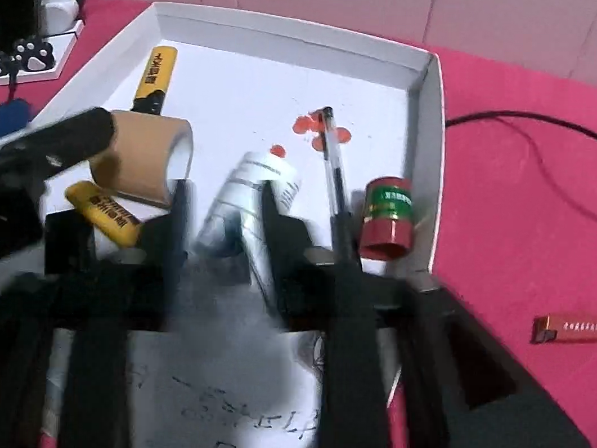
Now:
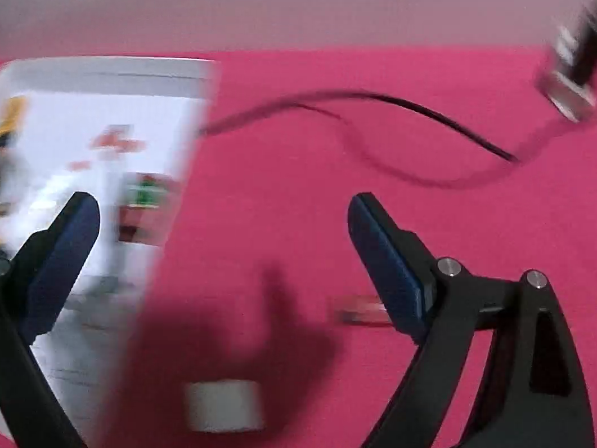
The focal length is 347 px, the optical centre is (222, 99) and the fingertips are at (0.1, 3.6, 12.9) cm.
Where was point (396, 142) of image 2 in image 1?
[571, 171]
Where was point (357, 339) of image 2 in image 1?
[556, 357]
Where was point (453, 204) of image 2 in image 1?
out of view
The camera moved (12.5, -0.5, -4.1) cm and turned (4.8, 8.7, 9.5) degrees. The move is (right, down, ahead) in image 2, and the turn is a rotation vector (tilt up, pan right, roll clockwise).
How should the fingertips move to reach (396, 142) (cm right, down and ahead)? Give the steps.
Same point in image 1: (571, 171)
Lens distortion: too large to triangulate
Depth ≈ 24.7 cm
Right of the camera ≈ 13.6 cm
Down from the camera ≈ 3.4 cm
Offset = (right, down, depth) - fingertips = (13.6, 3.4, 24.7) - (0.1, 3.6, 12.9) = (13.5, -0.2, 11.8) cm
Is that point where the fingertips would close? no
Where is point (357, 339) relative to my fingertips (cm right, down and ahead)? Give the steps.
Same point in image 1: (556, 357)
Lens distortion: too large to triangulate
Depth ≈ 15.0 cm
Right of the camera ≈ 7.6 cm
Down from the camera ≈ 13.5 cm
Offset = (right, down, depth) - fingertips = (7.6, 13.5, 15.0) - (0.1, 3.6, 12.9) = (7.5, 9.9, 2.1) cm
Is that point where the fingertips would close? no
